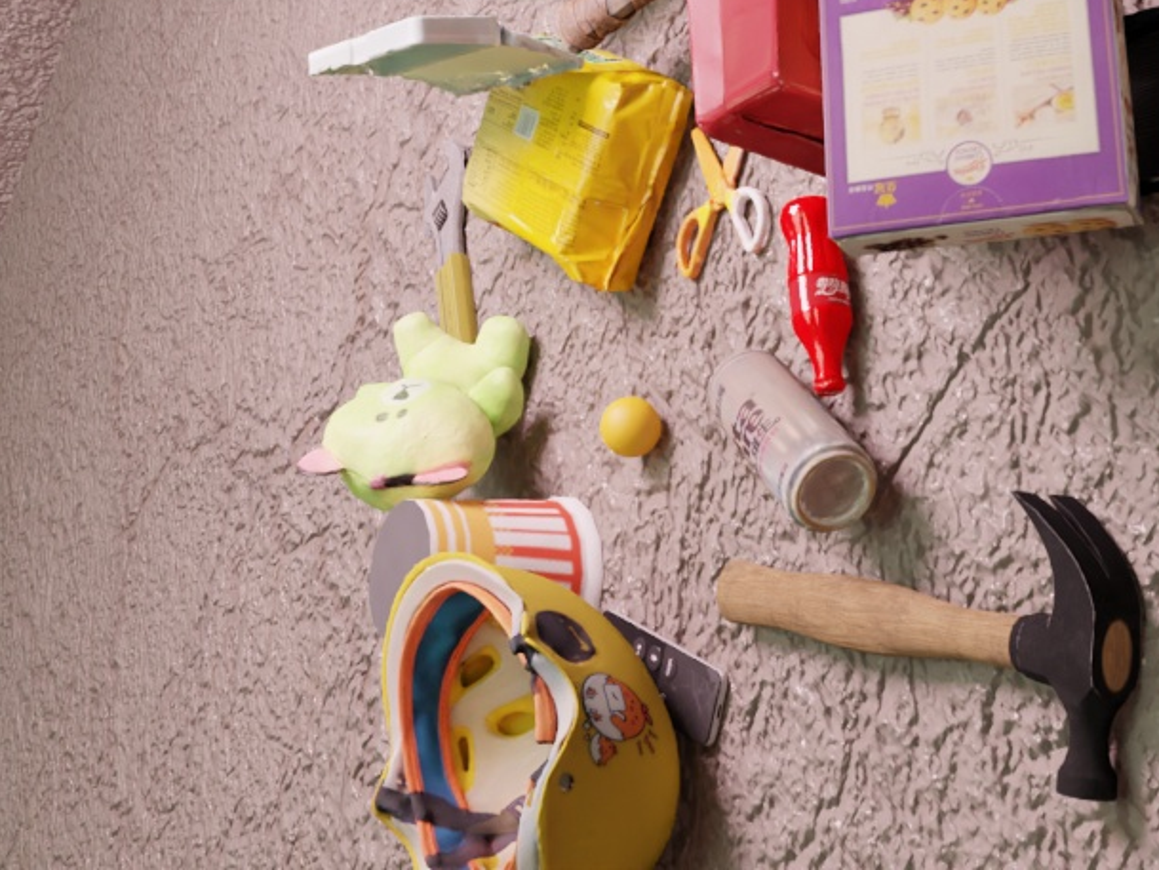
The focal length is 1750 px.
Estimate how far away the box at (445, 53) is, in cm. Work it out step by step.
Edges: (307, 57), (582, 64)
Real size across the line of sight ≈ 19.6 cm
Size in the image = √((582 − 307)² + (64 − 57)²) = 275 px
Depth = focal length × real size ÷ size in the image = 1750 × 19.6 ÷ 275 = 124.7 cm
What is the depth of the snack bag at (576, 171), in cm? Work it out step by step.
Edges: (640, 64), (568, 276)
Real size across the line of sight ≈ 16.4 cm
Size in the image = √((640 − 568)² + (276 − 64)²) = 224 px
Depth = focal length × real size ÷ size in the image = 1750 × 16.4 ÷ 224 = 128.1 cm
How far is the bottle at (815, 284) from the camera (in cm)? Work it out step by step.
Edges: (807, 195), (831, 395)
Real size across the line of sight ≈ 11.8 cm
Size in the image = √((831 − 807)² + (395 − 195)²) = 201 px
Depth = focal length × real size ÷ size in the image = 1750 × 11.8 ÷ 201 = 102.7 cm
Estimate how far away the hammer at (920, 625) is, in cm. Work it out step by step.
Edges: (720, 571), (1120, 782)
Real size across the line of sight ≈ 23.5 cm
Size in the image = √((1120 − 720)² + (782 − 571)²) = 452 px
Depth = focal length × real size ÷ size in the image = 1750 × 23.5 ÷ 452 = 91.0 cm
